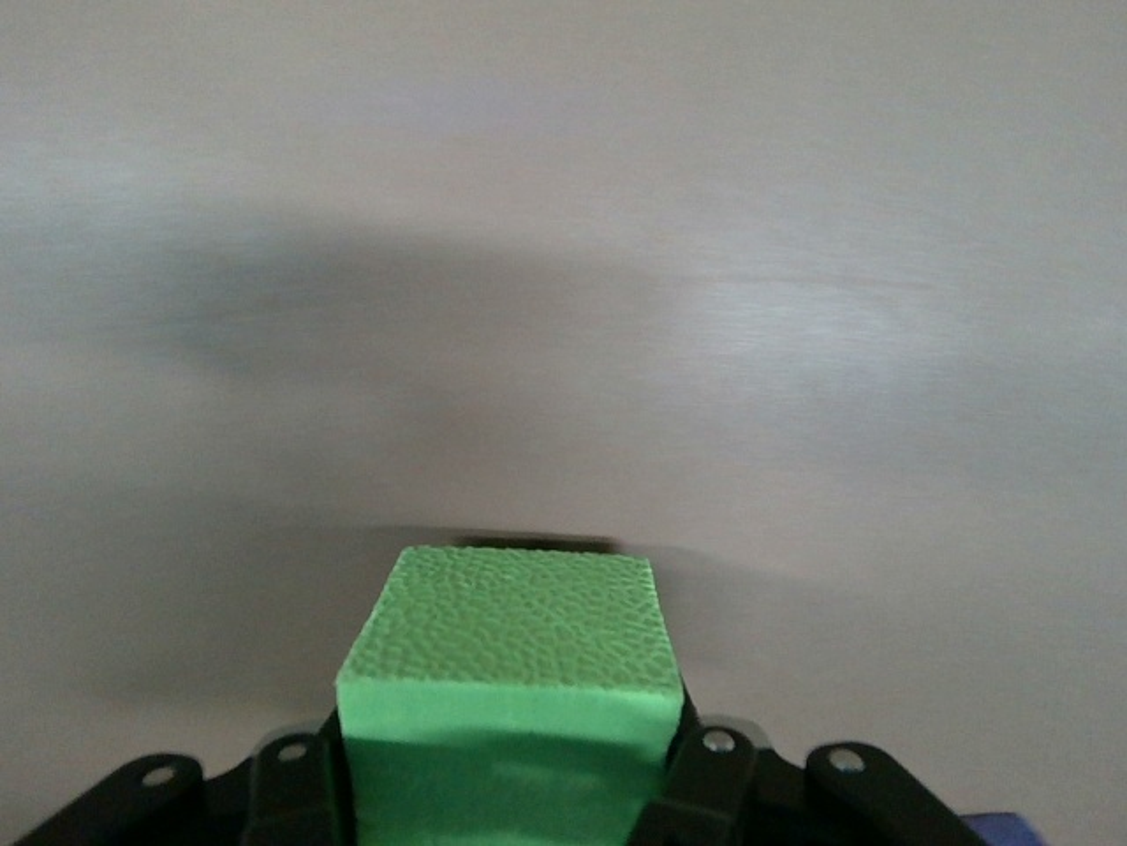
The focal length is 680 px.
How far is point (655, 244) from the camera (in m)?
0.170
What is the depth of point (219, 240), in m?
0.168
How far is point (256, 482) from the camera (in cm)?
17.9
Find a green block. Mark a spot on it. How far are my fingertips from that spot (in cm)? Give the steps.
Where the fingertips would meet: at (522, 674), depth ~ 16.4 cm
Green block: at (511, 695), depth ~ 11.2 cm
Ahead = object depth - fingertip depth = 11.2 - 16.4 = -5.2 cm
Right of the fingertips ~ 0.2 cm
Down from the fingertips ~ -1.5 cm
Distance = sqrt(ahead**2 + right**2 + down**2) = sqrt((-5.2)**2 + 0.2**2 + (-1.5)**2) = 5.4 cm
